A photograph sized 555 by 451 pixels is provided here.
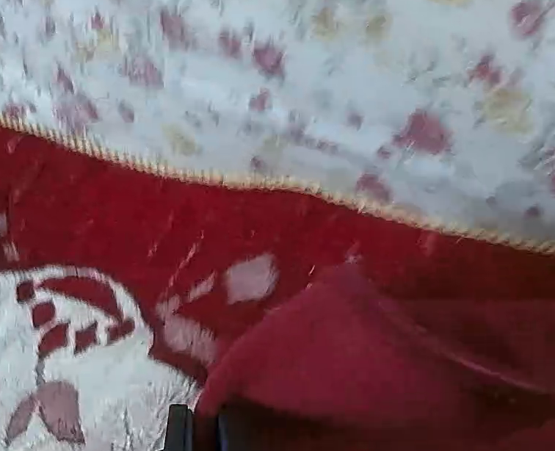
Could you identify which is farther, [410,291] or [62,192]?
[62,192]

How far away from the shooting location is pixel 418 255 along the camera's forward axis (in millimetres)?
237

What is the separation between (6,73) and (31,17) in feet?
0.281

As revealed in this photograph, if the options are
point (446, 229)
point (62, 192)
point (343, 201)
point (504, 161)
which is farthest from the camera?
point (62, 192)

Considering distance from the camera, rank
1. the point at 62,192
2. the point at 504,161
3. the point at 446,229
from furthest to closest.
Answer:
the point at 62,192 > the point at 446,229 > the point at 504,161

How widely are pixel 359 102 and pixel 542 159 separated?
0.101 m

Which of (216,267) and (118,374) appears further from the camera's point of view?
(216,267)

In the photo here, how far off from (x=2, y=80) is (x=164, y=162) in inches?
8.75

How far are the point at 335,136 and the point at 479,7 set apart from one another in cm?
11.1

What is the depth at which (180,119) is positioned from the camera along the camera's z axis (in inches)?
11.91

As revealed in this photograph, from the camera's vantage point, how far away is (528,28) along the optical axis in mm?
173

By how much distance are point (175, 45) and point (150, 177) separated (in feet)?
0.344

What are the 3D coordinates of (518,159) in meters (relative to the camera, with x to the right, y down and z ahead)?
(0.123, -0.037, 0.205)

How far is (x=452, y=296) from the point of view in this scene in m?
0.214

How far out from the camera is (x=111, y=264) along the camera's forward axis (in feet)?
0.984

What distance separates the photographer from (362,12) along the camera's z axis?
213mm

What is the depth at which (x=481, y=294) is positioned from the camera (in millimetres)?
212

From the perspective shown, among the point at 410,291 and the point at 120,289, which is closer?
the point at 410,291

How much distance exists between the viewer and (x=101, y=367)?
0.241m

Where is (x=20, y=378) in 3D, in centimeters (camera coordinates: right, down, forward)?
(-17.7, 10.3, 26.2)

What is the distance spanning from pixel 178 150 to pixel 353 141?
13.6 centimetres

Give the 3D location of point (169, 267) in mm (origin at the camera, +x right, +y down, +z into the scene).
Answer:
(-68, 26, 281)

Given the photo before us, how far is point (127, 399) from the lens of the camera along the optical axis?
0.208m
